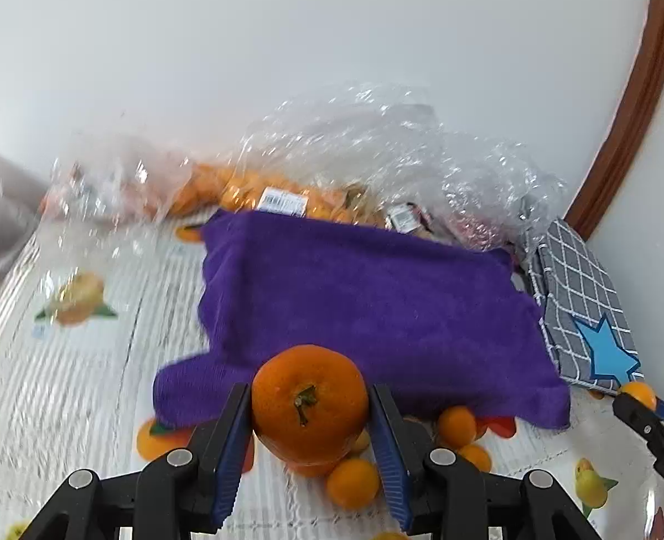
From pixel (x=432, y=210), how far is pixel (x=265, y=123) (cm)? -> ~24.9 centimetres
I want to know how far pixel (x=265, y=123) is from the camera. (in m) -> ~0.413 metres
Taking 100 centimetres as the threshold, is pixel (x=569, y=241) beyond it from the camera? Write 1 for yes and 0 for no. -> 0
